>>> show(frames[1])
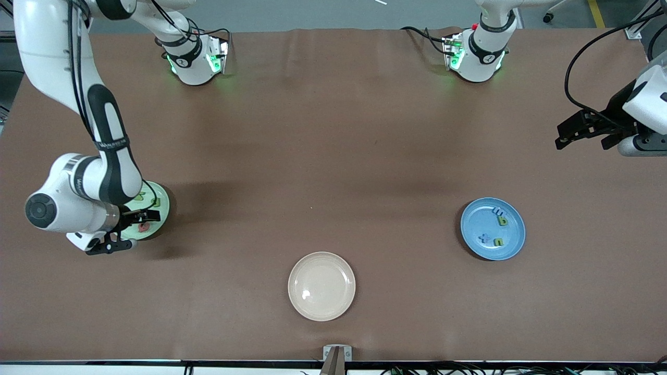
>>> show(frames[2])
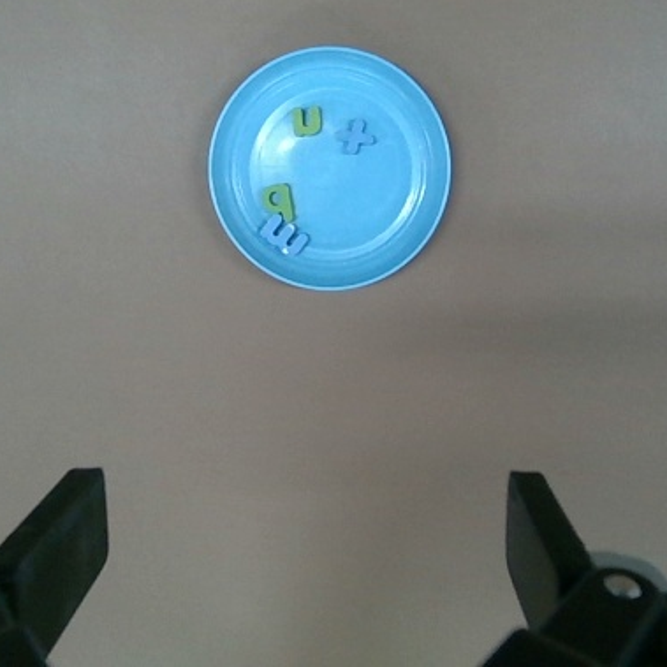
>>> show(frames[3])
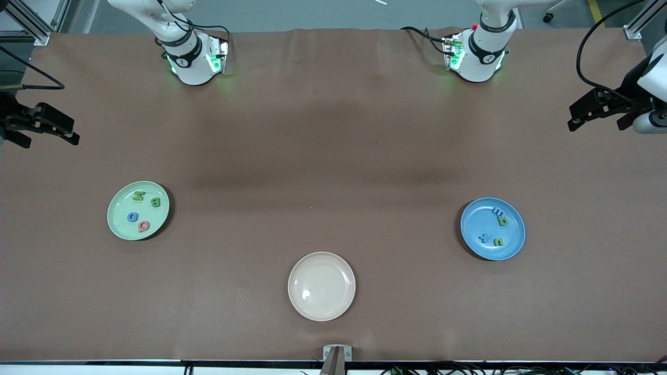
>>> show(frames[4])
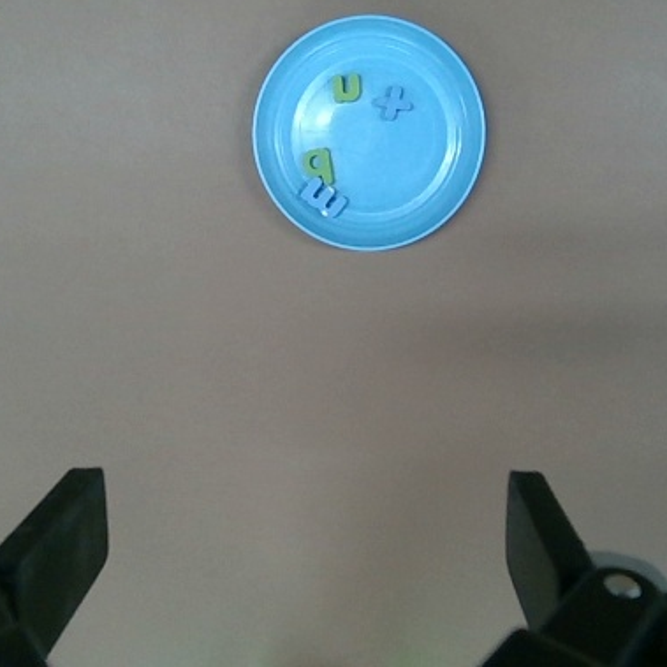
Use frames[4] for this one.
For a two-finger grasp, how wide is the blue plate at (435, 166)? 7.9 inches, roughly.
